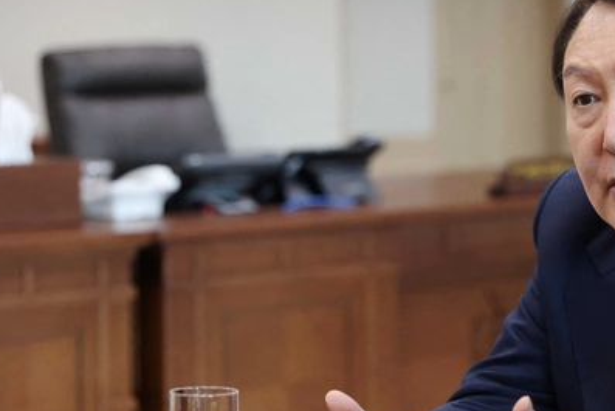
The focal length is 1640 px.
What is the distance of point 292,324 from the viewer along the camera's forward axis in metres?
4.39

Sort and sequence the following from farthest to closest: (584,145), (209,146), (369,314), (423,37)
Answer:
(423,37) → (209,146) → (369,314) → (584,145)

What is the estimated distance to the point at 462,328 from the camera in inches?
194

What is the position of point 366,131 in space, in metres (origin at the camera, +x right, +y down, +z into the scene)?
(0.31, -0.39, 8.60)

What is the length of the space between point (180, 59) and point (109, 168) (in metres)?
1.01

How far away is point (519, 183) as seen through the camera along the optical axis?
16.6 feet

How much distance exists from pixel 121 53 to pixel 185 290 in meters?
1.41

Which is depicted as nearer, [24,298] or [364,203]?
[24,298]

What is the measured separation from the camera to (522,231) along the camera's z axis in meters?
5.02

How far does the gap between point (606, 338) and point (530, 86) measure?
7644mm

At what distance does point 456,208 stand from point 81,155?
47.6 inches

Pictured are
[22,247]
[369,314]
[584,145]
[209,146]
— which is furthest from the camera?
[209,146]

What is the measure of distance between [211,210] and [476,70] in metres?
4.87

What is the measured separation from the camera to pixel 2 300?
385cm

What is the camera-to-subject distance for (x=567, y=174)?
2003mm

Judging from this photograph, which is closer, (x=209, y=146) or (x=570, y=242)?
(x=570, y=242)

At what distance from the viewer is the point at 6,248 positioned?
3.82 meters

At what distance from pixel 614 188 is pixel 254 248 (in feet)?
8.61

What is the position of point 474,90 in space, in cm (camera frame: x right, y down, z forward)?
(94, -64, 917)

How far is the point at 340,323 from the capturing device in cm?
449

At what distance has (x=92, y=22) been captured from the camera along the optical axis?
25.0 feet

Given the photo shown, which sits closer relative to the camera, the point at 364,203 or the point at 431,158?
the point at 364,203

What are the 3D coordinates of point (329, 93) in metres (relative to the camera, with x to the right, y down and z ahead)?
(0.11, -0.57, 8.44)
